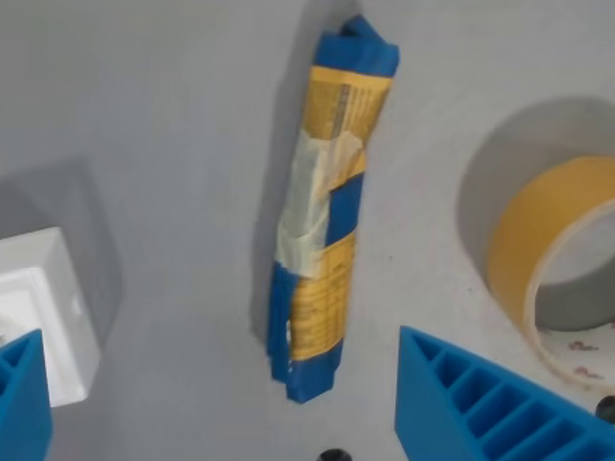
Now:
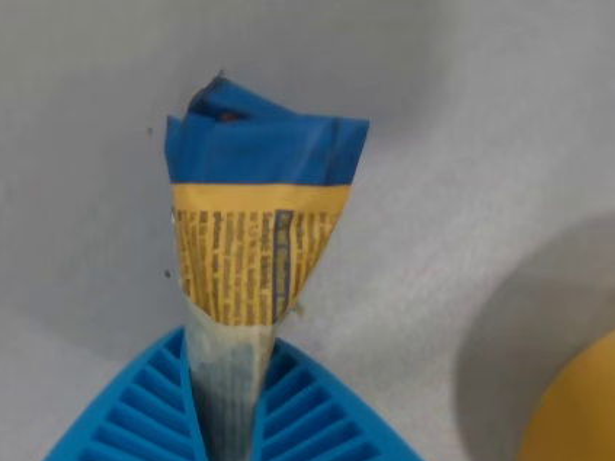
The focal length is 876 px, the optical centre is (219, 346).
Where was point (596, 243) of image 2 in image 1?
[543, 116]
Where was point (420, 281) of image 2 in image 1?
[444, 133]
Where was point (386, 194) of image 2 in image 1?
[429, 80]
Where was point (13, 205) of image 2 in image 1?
[222, 75]
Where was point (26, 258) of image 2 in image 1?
[225, 106]
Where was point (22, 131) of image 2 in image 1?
[234, 32]
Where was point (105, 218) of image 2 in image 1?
[272, 85]
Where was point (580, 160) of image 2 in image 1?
[537, 68]
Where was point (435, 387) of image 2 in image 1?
[446, 198]
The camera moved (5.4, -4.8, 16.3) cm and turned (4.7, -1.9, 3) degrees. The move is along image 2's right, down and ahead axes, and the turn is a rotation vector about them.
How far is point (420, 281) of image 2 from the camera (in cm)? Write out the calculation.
Same point in image 1: (444, 133)
Lens distortion: small
With the camera's turn undone = (444, 133) rotated by (-4.7, 1.9, -3) degrees = (462, 194)
Shift in y = 194 − 281 = -87 px
Pixels from centre = 194 − 346 = -152 px
Depth = (focal length × move down − pixels from centre × move ahead) / shift = (876 × (-4.8) − (-152) × 16.3) / (-87) = (-4204.8 − (-2477.6)) / (-87) = -1727.2 / (-87) = 19.9 cm
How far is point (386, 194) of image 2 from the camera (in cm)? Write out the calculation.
Same point in image 1: (429, 80)
Lens distortion: small
With the camera's turn undone = (429, 80) rotated by (-4.7, 1.9, -3) degrees = (443, 144)
Shift in x = 443 − 386 = 57 px
Pixels from centre = 443 − 219 = 224 px
Depth = (focal length × move right − pixels from centre × move ahead) / shift = (876 × 5.4 − 224 × 16.3) / 57 = (4730.4 − 3651.2) / 57 = 1079.2 / 57 = 18.9 cm
